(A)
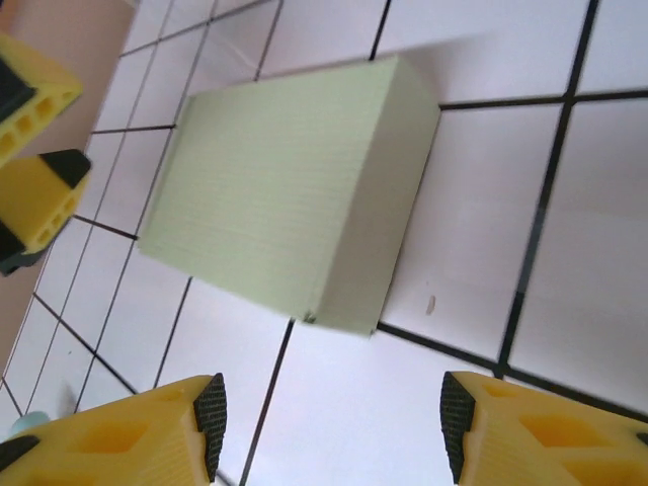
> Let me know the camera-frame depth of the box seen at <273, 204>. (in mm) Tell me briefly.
The box seen at <273, 204> sits about 167 millimetres away.
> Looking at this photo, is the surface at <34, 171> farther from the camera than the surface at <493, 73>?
Yep
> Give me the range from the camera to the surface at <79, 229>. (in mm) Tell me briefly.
That's 419 millimetres.
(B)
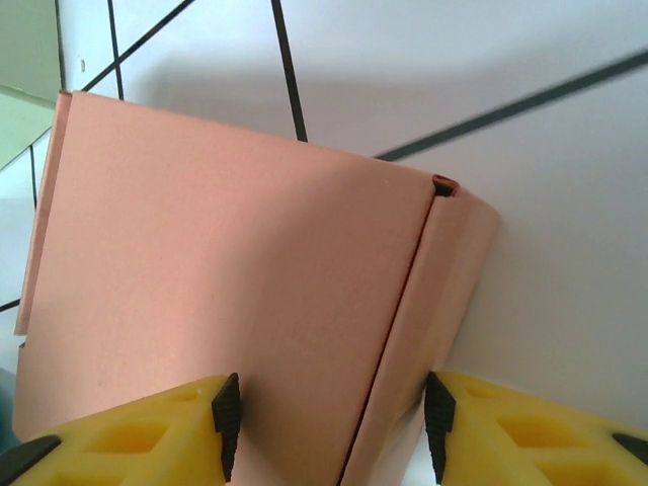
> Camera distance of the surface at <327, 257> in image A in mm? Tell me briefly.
142 millimetres or so.
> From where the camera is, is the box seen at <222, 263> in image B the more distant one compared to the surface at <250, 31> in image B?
Nope
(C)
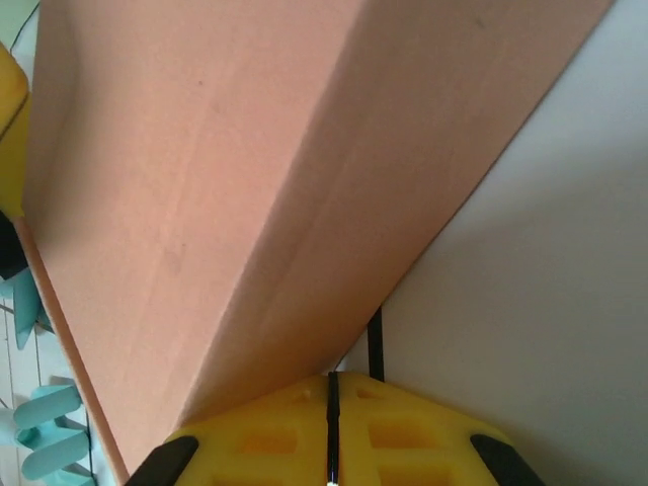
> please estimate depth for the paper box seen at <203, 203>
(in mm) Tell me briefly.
Estimated at 62 millimetres.
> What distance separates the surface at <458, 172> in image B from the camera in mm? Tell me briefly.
The depth is 109 millimetres.
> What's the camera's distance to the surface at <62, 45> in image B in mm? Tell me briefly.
Estimated at 233 millimetres.
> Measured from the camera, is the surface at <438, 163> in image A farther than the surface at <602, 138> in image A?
Yep
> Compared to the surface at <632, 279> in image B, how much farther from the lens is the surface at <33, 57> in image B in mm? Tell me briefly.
129 millimetres, approximately.
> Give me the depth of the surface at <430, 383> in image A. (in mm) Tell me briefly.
150 millimetres, roughly.
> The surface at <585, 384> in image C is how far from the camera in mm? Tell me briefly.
It's 63 millimetres away.
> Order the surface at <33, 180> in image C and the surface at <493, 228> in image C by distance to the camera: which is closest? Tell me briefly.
Looks like the surface at <493, 228> in image C.
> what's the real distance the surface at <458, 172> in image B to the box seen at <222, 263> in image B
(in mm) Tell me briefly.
That's roughly 68 millimetres.
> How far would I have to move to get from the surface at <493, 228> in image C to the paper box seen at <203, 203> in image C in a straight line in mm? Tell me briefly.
Around 50 millimetres, point to point.
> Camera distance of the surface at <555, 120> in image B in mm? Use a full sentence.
The camera is 97 millimetres from the surface at <555, 120> in image B.
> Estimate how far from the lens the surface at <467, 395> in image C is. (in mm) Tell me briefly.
Roughly 76 millimetres.
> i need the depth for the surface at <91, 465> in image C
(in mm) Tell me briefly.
It's about 224 millimetres away.
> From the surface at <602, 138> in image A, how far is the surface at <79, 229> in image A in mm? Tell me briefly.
Looks like 453 millimetres.
